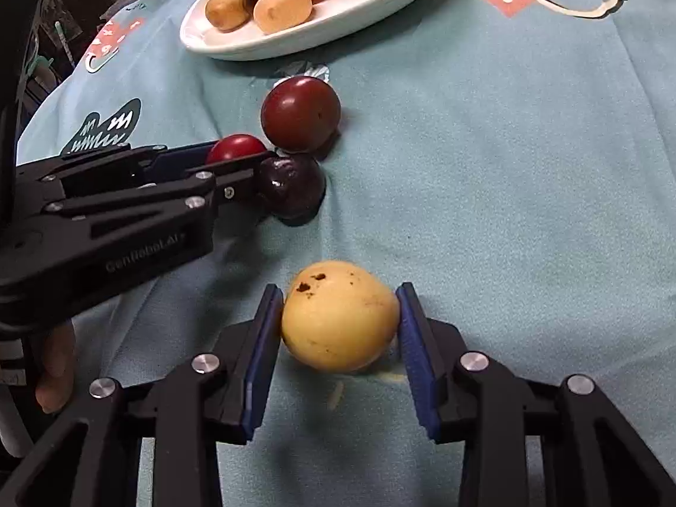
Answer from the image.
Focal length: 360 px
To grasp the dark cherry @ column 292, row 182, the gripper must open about 3.1cm.
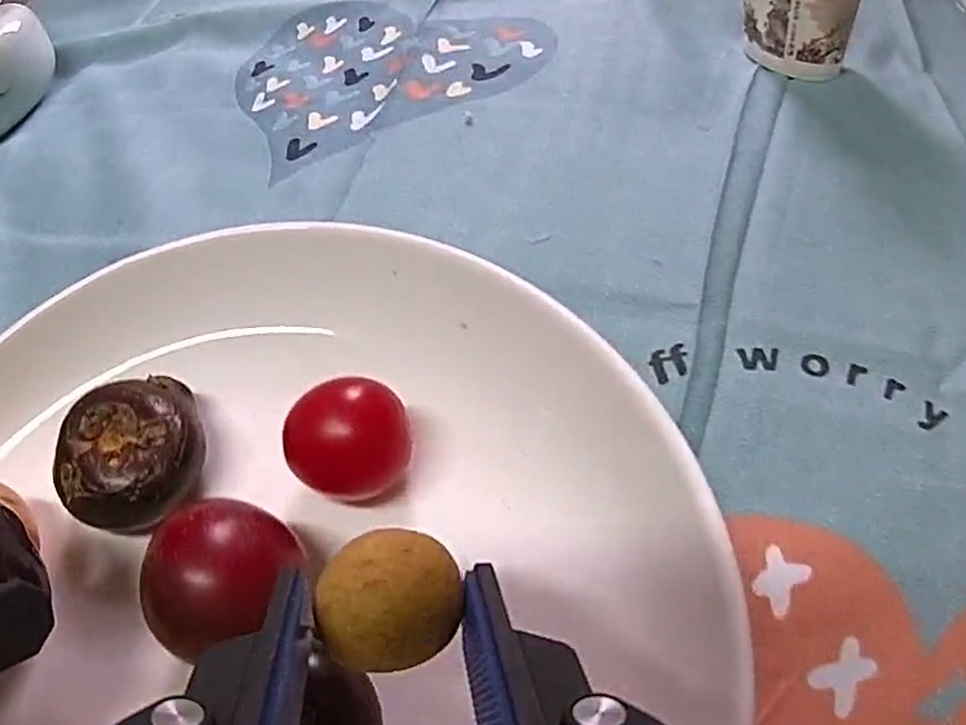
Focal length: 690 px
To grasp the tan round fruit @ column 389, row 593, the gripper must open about 2.5cm.
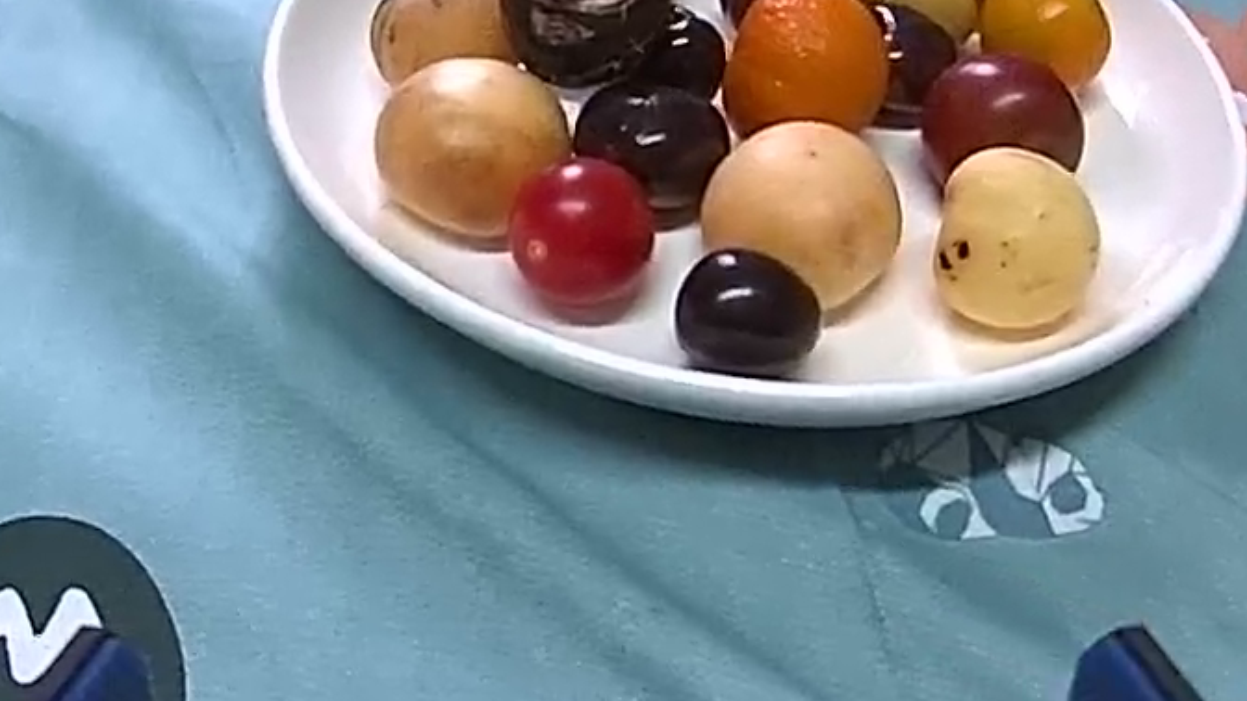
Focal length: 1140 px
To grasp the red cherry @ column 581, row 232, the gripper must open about 3.0cm.
